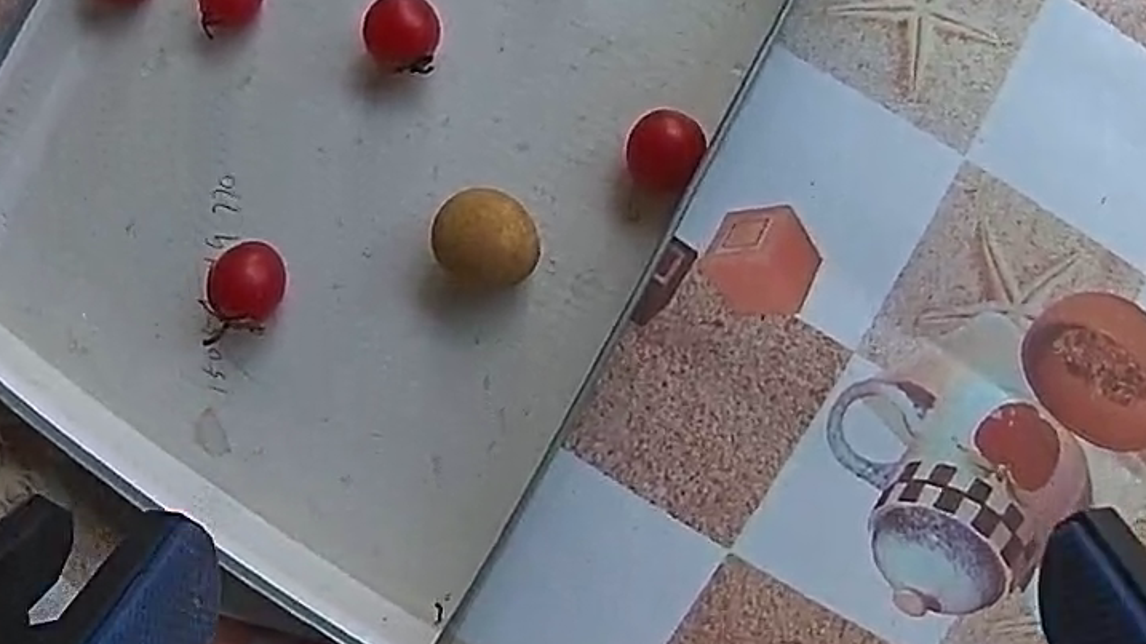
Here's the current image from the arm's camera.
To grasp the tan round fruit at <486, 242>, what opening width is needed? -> about 2.8 cm
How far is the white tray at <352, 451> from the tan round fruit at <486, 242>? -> about 7.4 cm
